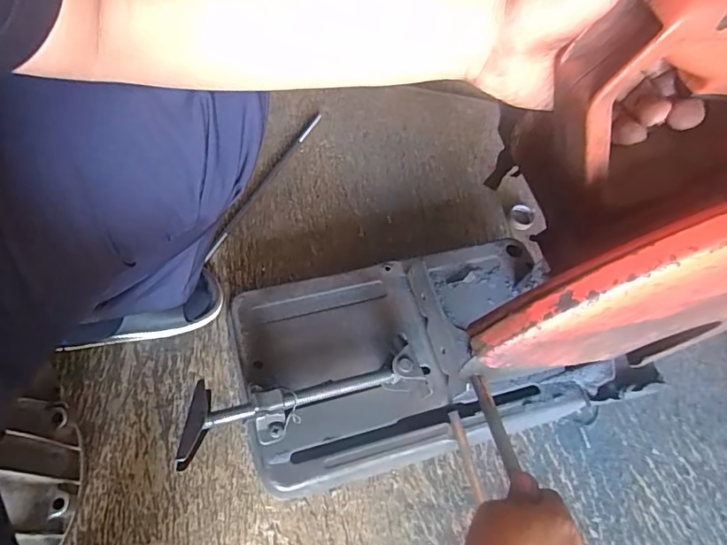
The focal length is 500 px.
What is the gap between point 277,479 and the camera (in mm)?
551

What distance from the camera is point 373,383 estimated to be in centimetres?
59.0

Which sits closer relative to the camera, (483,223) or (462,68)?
(462,68)

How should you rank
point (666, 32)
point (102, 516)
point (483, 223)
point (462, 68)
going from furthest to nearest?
1. point (483, 223)
2. point (102, 516)
3. point (462, 68)
4. point (666, 32)

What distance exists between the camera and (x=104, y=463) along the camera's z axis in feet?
1.921

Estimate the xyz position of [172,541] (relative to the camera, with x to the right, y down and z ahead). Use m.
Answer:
(-0.225, 0.317, 0.564)

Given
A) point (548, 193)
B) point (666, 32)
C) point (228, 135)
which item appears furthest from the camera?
point (548, 193)

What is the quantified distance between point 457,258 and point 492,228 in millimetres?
139

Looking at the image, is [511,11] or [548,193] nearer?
[511,11]

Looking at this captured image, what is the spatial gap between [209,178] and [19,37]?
15.7cm

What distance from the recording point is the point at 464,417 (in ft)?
2.034

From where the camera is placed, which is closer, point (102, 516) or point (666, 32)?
point (666, 32)

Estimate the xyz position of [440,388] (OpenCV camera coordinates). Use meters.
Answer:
(0.095, 0.145, 0.630)

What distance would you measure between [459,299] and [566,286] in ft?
1.427

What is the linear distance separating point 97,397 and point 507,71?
61.6 centimetres

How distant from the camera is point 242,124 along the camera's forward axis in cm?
37.3

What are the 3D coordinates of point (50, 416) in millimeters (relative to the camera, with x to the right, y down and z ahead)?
(-369, 169, 553)

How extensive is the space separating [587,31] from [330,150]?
0.638m

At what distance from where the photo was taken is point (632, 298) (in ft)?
0.847

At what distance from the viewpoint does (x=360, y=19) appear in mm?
256

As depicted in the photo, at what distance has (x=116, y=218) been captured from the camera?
36.4cm

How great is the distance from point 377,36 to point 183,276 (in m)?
0.404

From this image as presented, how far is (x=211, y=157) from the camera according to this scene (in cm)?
36.0
